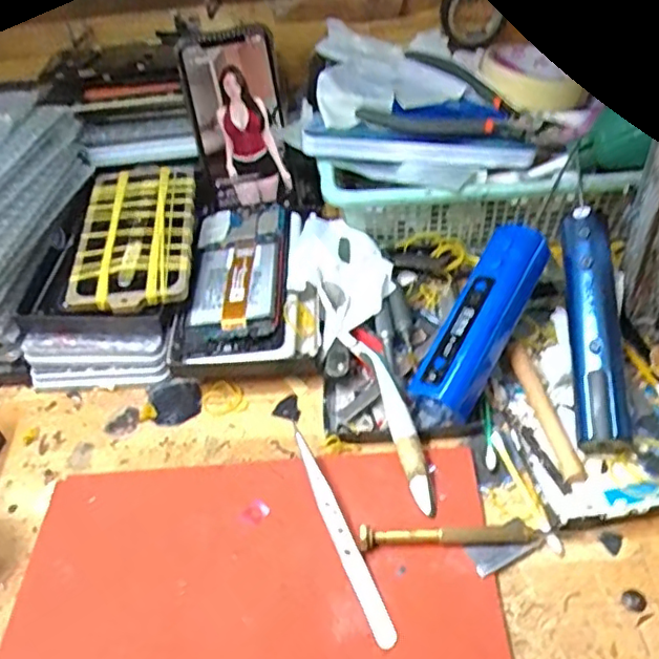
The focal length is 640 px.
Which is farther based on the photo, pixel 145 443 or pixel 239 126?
pixel 239 126

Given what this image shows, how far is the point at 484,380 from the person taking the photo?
0.386 metres

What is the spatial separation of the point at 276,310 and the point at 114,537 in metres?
0.170

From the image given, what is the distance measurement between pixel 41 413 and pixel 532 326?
0.340 m

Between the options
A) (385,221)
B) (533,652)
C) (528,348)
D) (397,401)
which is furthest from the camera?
(385,221)

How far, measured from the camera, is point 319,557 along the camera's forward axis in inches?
13.32

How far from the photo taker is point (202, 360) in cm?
41.3

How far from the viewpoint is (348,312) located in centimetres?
43.0

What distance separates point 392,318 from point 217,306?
0.390ft

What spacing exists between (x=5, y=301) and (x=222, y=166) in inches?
7.39

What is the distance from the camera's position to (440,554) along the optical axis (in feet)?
1.102

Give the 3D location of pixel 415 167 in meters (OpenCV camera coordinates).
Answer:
(0.064, -0.120, 0.475)

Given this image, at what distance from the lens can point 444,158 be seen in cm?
47.9

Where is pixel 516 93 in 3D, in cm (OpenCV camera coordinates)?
(14.4, -18.1, 49.2)

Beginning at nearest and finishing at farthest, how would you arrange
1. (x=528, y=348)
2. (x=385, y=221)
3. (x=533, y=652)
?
1. (x=533, y=652)
2. (x=528, y=348)
3. (x=385, y=221)

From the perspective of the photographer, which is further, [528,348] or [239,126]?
[239,126]

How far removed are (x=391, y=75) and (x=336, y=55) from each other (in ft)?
0.169

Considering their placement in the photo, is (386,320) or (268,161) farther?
(268,161)

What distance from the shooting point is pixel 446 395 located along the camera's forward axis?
37.3 centimetres

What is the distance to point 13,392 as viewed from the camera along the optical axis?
451mm

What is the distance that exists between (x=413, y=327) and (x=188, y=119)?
0.234 meters

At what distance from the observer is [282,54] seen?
0.524 m

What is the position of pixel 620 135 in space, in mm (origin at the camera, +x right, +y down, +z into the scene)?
(196, -130, 430)
